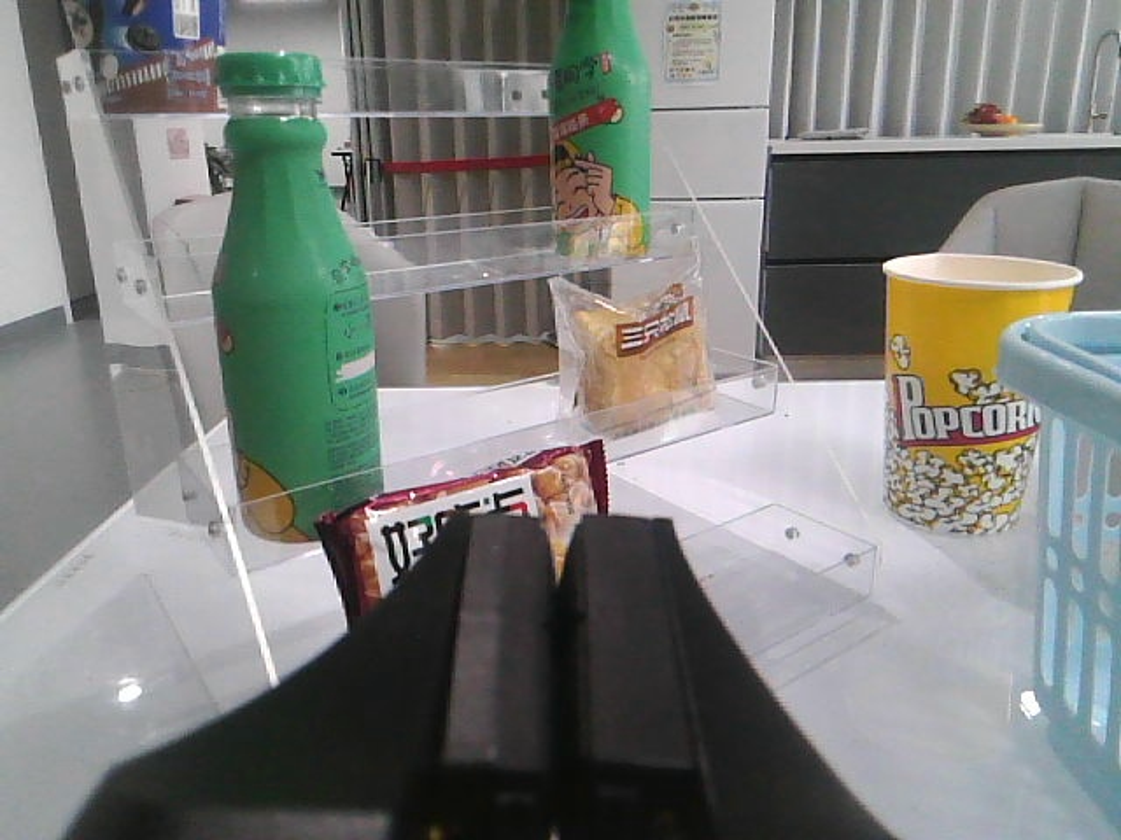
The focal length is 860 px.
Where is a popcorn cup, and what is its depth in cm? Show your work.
Position in the image: (958, 441)
Opposite edges: (982, 256), (982, 532)
Size in pixels = 532 - 256 = 276 px
Real size: about 19.5 cm
Distance = focal length * real size / size in pixels = 860 * 19.5 / 276 = 60.8 cm
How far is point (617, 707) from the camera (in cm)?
7.5
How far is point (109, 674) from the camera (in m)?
0.462
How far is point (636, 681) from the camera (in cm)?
7.9
